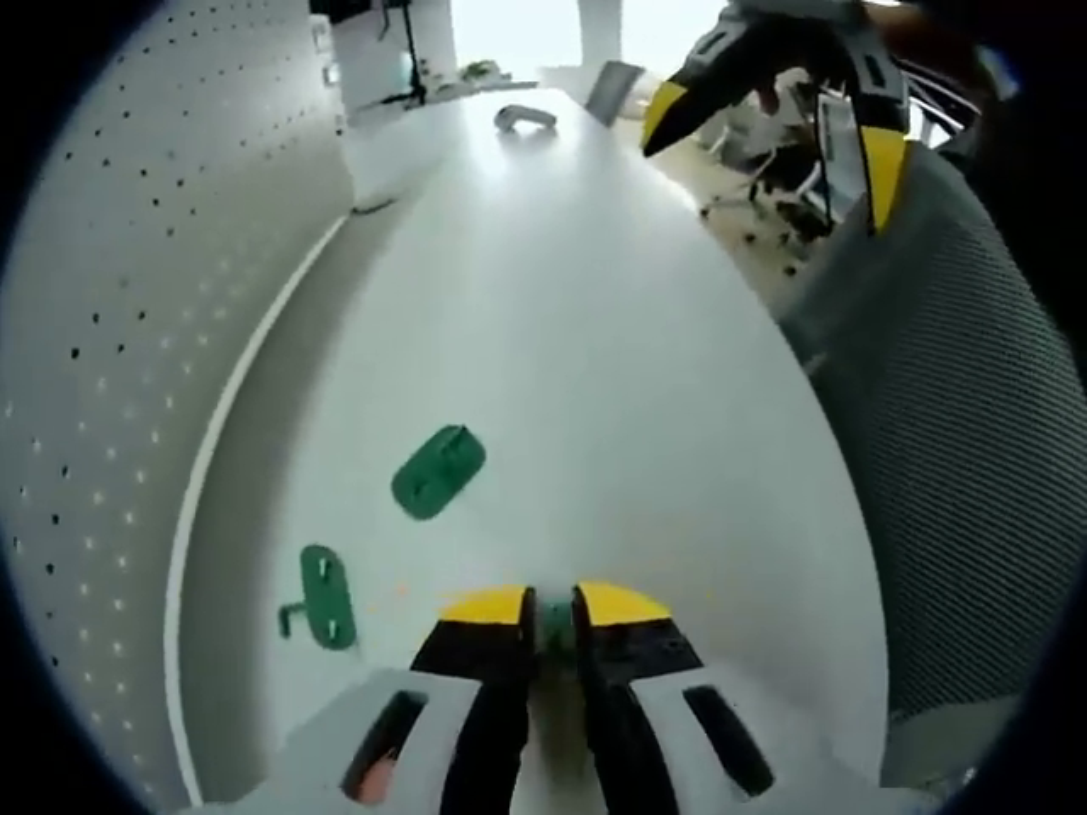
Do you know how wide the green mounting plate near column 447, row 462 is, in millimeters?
roughly 24mm
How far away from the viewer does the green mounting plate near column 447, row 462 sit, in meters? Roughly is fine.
It's roughly 0.15m from the lens.
